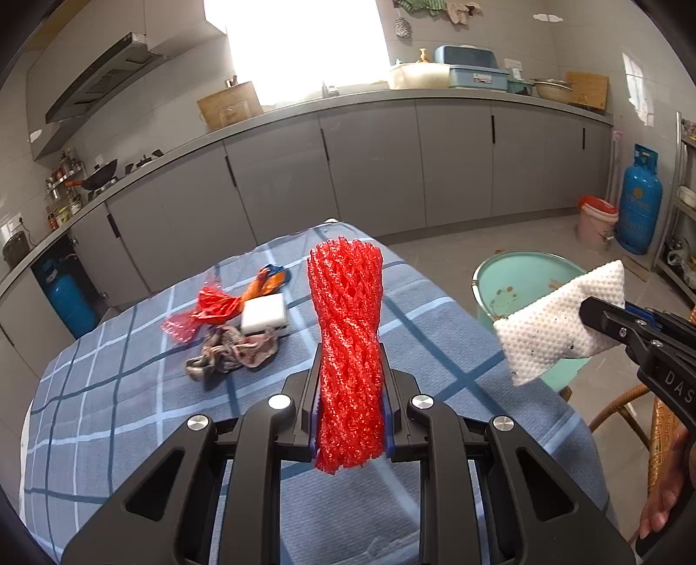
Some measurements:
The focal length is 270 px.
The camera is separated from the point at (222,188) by 1.085 m.
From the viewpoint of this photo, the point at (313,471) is 0.181 m away.
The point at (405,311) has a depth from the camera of 0.310 m.
